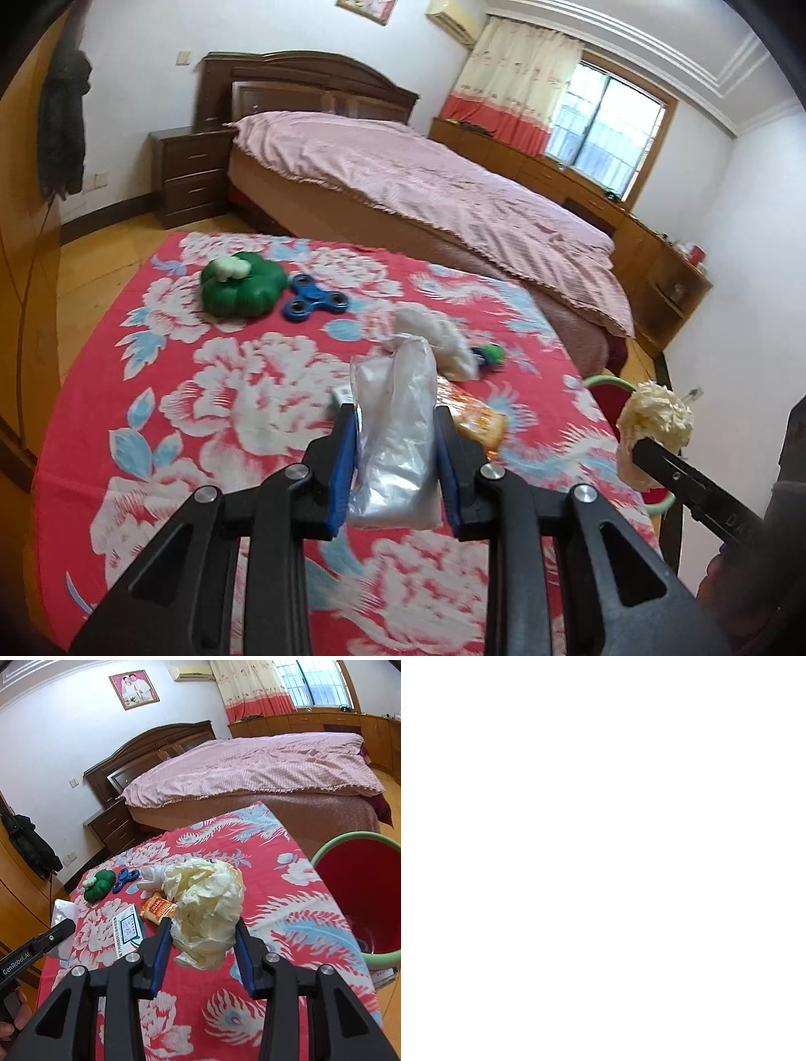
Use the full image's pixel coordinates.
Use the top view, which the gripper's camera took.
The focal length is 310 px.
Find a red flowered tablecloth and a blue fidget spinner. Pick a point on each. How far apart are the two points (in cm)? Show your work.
Red flowered tablecloth: at (211, 404), depth ≈ 19.6 cm
Blue fidget spinner: at (315, 301), depth ≈ 30.6 cm
Difference in the image plane ≈ 10.1 cm
Depth difference = 30.6 − 19.6 = 11.0 cm
Total distance = √(difference in the image plane² + depth difference²) = √(10.1² + 11.0²) = 14.9 cm
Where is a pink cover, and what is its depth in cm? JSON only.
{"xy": [429, 186], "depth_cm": 101.5}
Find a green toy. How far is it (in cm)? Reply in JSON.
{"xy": [236, 290], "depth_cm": 25.7}
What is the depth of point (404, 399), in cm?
11.2
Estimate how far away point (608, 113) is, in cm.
215.6
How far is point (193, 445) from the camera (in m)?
0.17
